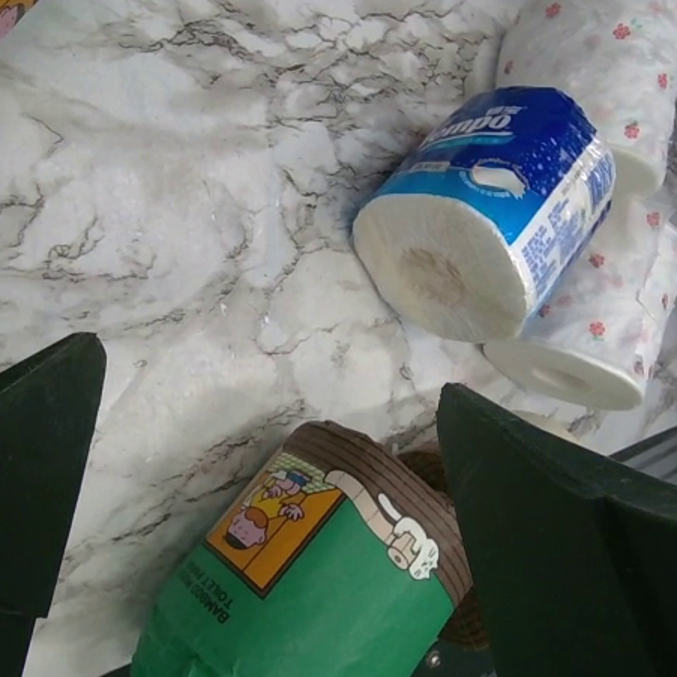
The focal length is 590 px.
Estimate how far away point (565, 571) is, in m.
0.09
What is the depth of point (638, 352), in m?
0.37
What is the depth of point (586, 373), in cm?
38.2
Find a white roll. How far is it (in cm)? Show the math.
Pixel: (601, 38)
Opposite edges: (500, 59), (676, 92)
Size in the image = sqrt((676 - 500)**2 + (92 - 59)**2) = 179 px
True size ~ 10.8 cm
Distance from the camera = focal length * true size / size in the image = 590 * 10.8 / 179 = 35.6 cm
